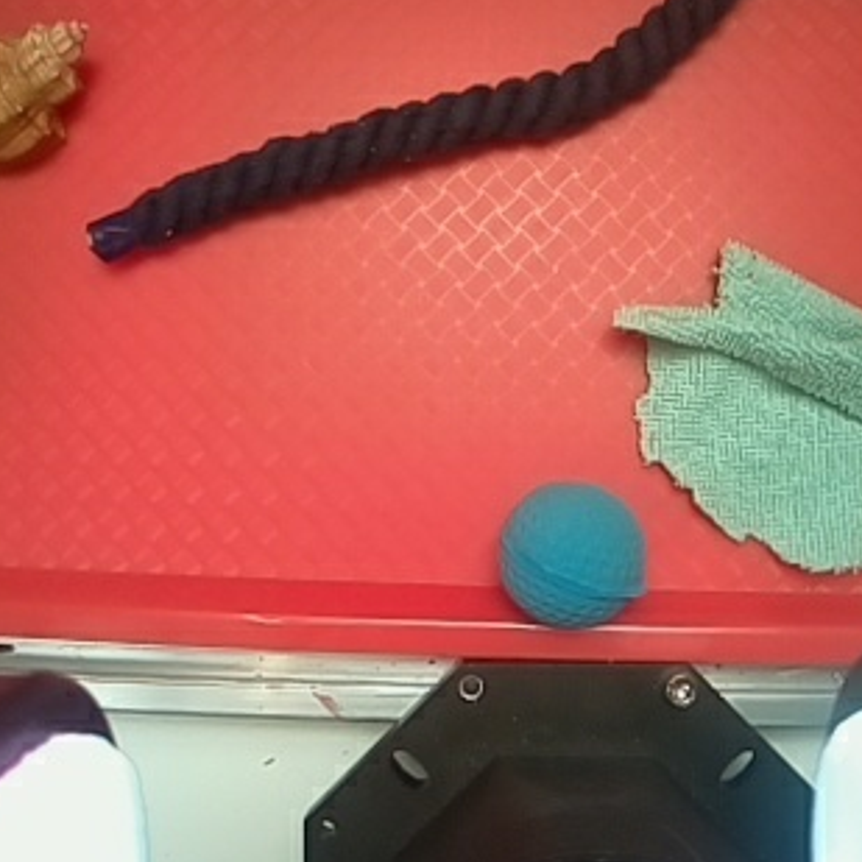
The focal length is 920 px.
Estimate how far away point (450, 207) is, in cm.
29.0
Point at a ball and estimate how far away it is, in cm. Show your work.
Pixel: (573, 556)
Edge pixels: (500, 556), (645, 556)
Apparent span = 645 − 500 = 145 px
True span ≈ 4.0 cm
Depth = focal length × true span / apparent span = 920 × 4.0 / 145 = 25.4 cm
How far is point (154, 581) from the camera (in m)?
0.285
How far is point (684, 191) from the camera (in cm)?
28.8
